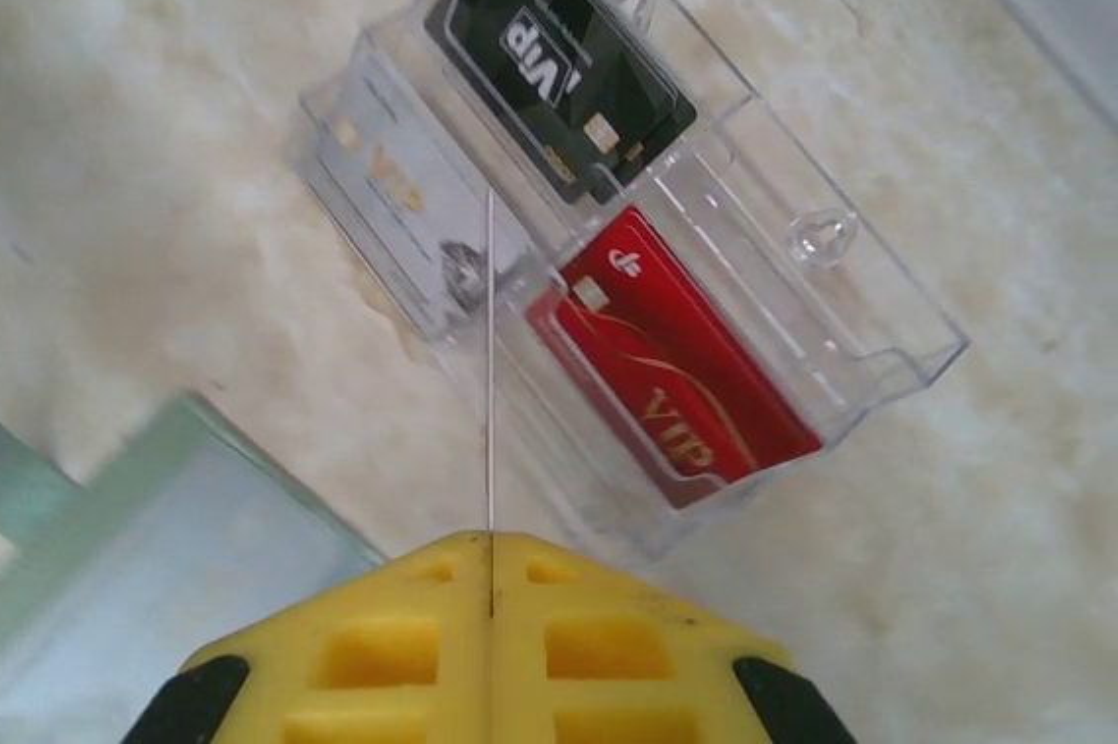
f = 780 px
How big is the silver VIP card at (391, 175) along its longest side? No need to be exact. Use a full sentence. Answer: Tip to tip, the silver VIP card at (391, 175) measures about 0.09 m.
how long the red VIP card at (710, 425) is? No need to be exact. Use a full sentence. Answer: Tip to tip, the red VIP card at (710, 425) measures about 0.09 m.
